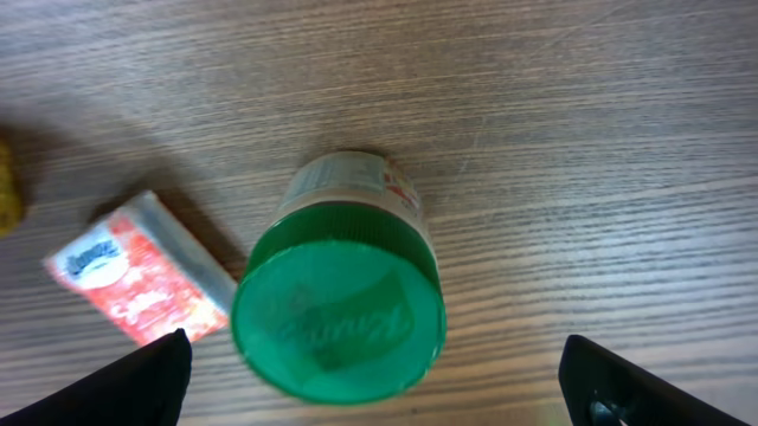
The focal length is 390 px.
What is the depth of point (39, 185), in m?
0.18
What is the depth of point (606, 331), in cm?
22.6
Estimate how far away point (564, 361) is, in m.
0.09
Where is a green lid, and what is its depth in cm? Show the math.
Position in the image: (338, 312)
Edge pixels: (235, 304), (442, 304)
Span in pixels = 442 − 235 = 207 px
Actual span ≈ 6.0 cm
Distance = focal length × actual span / span in pixels = 390 × 6.0 / 207 = 11.3 cm
